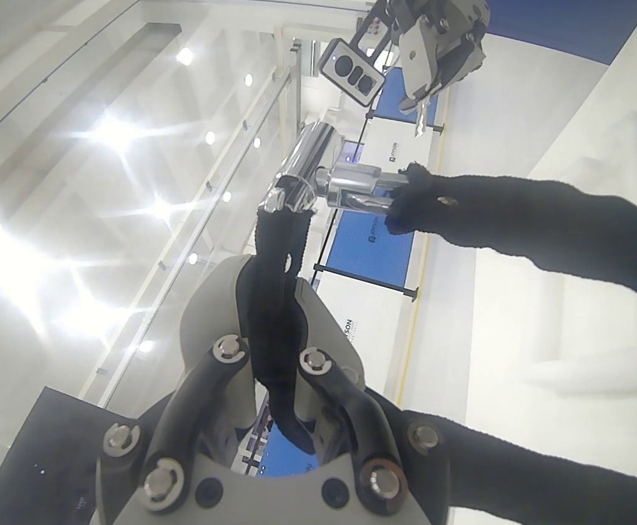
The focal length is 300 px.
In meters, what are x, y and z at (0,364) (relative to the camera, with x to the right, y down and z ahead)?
(-3.502, 1.107, 2.637)

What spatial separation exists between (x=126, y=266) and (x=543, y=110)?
14.400ft

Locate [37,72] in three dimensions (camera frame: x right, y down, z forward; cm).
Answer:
(-355.3, -247.1, 331.5)

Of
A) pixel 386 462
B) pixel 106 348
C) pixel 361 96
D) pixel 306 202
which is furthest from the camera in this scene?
pixel 106 348

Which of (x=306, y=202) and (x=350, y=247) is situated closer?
(x=306, y=202)

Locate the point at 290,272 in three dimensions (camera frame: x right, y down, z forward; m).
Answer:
(-0.010, 0.004, 0.112)

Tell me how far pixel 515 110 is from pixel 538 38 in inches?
67.11

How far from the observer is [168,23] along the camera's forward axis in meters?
4.43

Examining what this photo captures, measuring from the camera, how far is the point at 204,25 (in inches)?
177.67

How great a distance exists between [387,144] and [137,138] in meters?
3.37

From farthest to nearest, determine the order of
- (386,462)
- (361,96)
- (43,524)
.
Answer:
(43,524), (361,96), (386,462)

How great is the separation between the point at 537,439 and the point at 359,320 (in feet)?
9.96

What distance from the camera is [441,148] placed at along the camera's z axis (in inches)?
161.21

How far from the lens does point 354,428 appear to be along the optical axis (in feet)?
0.23

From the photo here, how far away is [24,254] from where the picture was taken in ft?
9.52

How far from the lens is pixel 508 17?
38.38 inches

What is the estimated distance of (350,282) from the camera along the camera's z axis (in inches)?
138.64

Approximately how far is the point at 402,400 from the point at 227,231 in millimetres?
3612

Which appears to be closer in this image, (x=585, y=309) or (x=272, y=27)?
(x=585, y=309)

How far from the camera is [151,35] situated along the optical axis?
4310 millimetres

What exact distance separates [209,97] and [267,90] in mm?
1193

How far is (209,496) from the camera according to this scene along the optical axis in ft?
0.18
